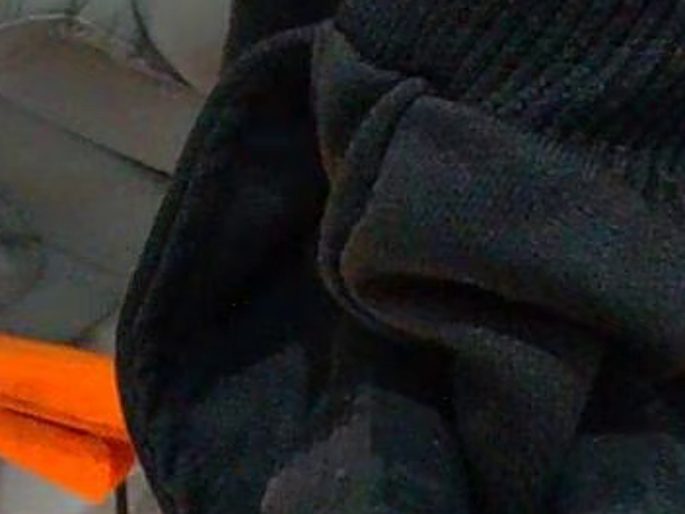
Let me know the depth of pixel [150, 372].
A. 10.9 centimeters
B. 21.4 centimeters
A
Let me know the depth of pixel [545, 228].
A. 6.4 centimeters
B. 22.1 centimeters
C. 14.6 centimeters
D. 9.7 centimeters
A
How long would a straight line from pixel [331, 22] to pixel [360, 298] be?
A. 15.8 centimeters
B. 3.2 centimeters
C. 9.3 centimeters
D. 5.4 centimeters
B
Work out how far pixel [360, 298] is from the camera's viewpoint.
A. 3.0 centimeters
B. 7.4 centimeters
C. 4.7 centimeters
B
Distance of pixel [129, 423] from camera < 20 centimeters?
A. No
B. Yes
B
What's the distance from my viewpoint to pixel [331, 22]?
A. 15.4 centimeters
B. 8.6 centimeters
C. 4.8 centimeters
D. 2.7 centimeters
B
